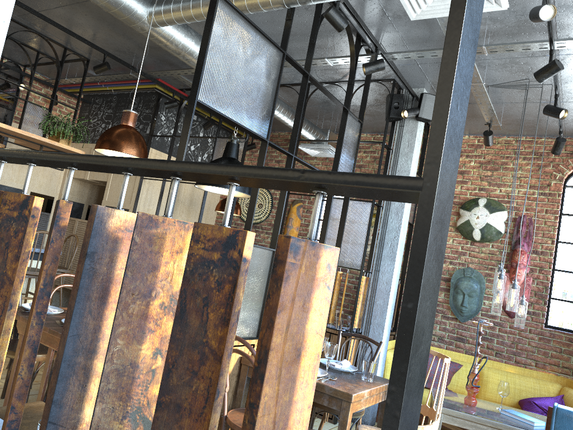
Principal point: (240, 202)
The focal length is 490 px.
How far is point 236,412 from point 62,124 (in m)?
4.05

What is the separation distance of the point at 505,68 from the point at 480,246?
2328mm

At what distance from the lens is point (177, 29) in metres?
3.98

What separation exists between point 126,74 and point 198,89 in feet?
12.1

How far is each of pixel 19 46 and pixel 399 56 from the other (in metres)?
4.58

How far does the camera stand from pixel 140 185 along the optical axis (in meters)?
6.60

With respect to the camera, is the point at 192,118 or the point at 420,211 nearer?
the point at 420,211

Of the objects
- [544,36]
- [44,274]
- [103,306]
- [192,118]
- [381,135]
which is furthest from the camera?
[381,135]

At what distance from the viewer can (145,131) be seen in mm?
6754

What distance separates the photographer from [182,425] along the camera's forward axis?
1.39 ft

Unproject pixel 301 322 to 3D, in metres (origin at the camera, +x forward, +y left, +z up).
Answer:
(0.39, -0.05, -0.09)

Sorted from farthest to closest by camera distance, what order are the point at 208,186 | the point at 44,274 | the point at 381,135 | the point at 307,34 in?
the point at 381,135, the point at 208,186, the point at 307,34, the point at 44,274

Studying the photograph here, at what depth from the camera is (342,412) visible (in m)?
2.70

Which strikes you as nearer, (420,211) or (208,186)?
(420,211)

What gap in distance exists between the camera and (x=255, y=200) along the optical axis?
122 inches

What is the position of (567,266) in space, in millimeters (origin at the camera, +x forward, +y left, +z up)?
(5331, -3547, -697)

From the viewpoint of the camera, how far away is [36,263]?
5.58m

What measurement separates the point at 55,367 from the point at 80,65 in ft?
21.2

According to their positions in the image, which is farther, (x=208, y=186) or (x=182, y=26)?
(x=208, y=186)

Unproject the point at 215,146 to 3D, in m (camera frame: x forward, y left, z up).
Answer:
(5.98, 0.30, 0.67)

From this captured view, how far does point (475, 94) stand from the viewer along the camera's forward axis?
4500 mm

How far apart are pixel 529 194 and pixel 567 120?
3.00 feet

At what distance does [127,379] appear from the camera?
47 centimetres
